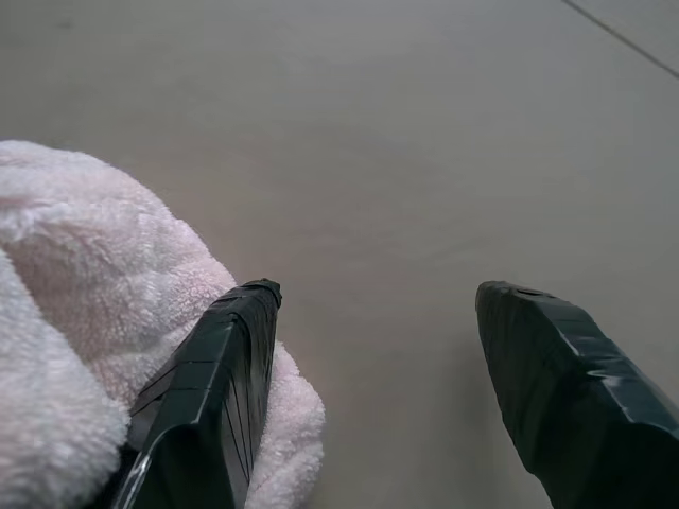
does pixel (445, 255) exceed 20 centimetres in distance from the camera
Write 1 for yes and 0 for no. 0
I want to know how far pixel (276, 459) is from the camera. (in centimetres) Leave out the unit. 8.2
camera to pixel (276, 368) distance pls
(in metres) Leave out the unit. 0.097
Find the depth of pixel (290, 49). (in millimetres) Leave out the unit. 147
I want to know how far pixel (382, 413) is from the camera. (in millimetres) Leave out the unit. 96
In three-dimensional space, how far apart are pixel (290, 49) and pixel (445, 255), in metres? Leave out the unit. 0.092
